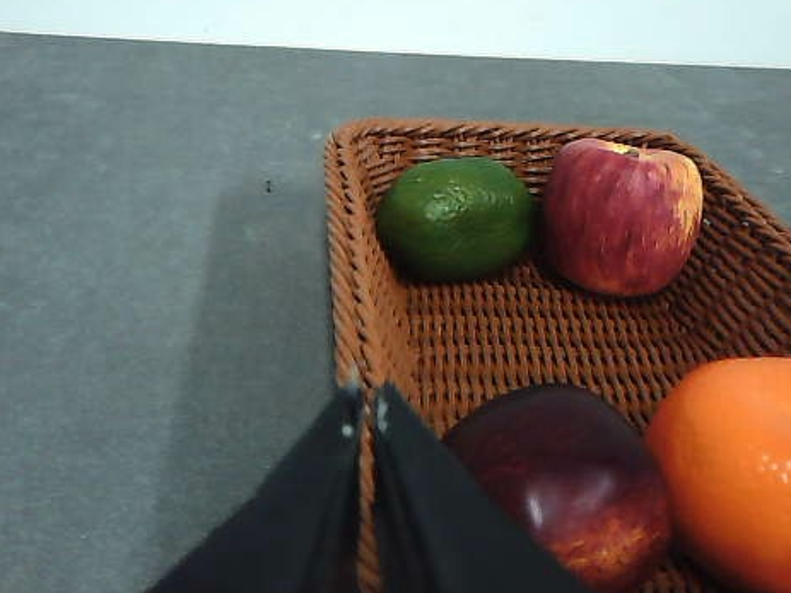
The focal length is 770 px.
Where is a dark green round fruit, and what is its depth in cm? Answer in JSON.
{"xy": [457, 217], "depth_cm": 34.5}
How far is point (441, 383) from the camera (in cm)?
31.1
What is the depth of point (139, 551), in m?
0.249
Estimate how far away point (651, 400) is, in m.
0.315
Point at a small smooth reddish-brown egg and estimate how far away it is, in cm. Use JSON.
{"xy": [568, 482], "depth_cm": 19.8}
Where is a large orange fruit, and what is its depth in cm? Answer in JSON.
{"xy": [783, 472], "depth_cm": 21.0}
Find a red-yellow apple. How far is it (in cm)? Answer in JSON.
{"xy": [624, 216], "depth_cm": 33.7}
